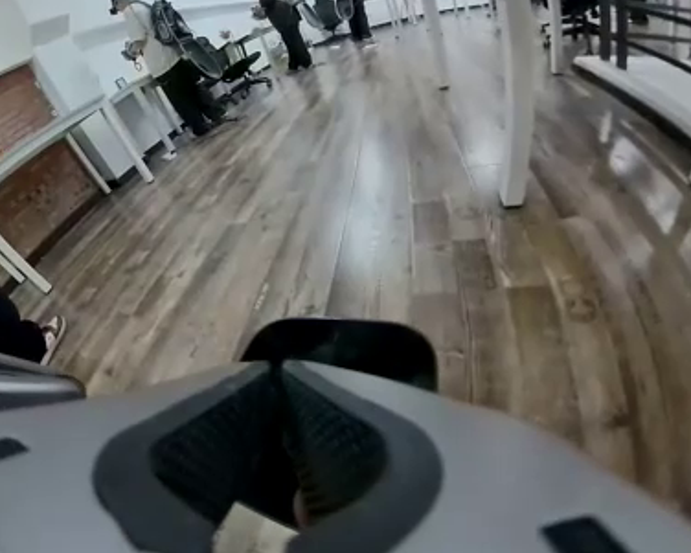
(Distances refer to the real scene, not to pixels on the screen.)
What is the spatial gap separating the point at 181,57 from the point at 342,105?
4.981 ft

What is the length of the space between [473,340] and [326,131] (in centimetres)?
126.5

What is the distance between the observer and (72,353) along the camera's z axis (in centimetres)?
71.7

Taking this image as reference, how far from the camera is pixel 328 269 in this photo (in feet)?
2.433

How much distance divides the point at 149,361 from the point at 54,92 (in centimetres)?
243.5

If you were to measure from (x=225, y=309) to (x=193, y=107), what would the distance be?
2.262 m

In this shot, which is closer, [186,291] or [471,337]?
[471,337]

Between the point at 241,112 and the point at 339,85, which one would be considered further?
the point at 241,112

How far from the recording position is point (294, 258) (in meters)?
0.797

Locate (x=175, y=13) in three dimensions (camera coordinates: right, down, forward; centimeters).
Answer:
(-131.1, -217.6, 138.1)

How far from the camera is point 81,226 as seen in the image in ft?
5.048

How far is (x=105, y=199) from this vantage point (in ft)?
5.851

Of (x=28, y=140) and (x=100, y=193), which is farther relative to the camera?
(x=100, y=193)

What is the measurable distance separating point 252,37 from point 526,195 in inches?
152.90

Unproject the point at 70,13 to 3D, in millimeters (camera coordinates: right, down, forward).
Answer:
(-2246, -2211, 952)

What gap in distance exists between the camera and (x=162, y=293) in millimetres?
833

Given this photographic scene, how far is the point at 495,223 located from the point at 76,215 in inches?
111.97

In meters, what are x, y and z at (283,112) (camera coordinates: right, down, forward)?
(-0.427, -1.236, 1.838)

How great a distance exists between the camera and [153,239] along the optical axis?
108.4cm

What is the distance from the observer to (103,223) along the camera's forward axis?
4.696ft

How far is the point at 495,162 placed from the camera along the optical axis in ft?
2.804

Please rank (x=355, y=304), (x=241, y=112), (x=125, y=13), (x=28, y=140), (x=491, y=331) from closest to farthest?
(x=491, y=331) → (x=355, y=304) → (x=28, y=140) → (x=125, y=13) → (x=241, y=112)

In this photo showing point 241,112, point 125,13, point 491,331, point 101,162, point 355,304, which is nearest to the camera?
point 491,331
